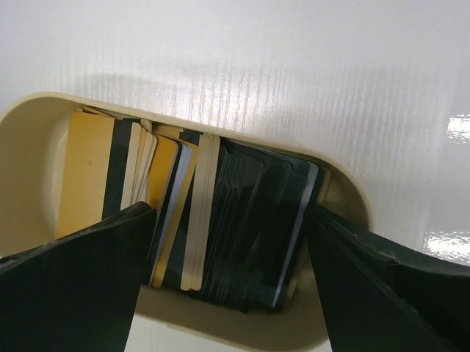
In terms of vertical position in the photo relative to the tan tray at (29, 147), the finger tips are further down.
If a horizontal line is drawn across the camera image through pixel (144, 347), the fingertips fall above it.
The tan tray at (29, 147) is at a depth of 15.5cm.
